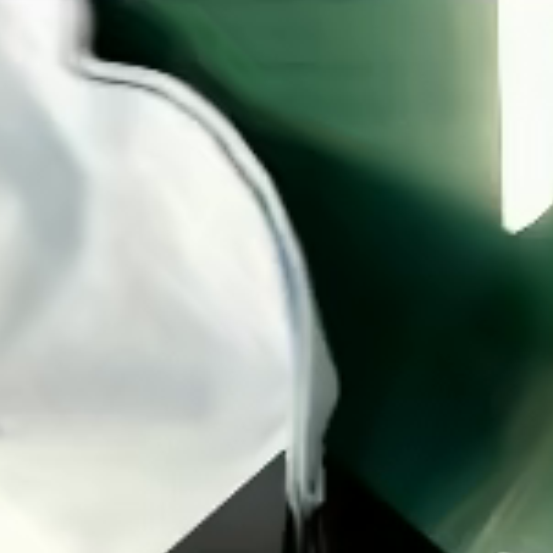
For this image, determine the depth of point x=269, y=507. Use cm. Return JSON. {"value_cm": 13.3}
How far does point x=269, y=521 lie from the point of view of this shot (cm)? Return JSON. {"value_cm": 12.7}
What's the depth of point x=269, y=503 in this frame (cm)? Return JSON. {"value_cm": 13.5}
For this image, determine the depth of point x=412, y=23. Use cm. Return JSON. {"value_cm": 15.0}
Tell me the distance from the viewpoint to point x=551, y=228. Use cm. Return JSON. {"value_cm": 15.1}
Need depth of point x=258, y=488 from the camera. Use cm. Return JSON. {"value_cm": 14.1}
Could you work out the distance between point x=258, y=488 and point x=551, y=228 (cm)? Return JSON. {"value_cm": 6.9}
